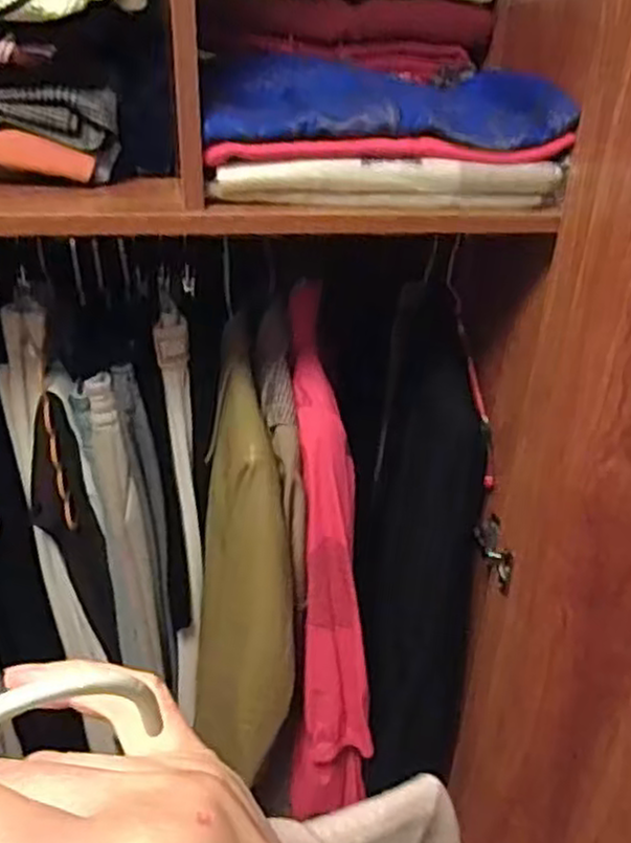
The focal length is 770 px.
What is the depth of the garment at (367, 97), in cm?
70.7
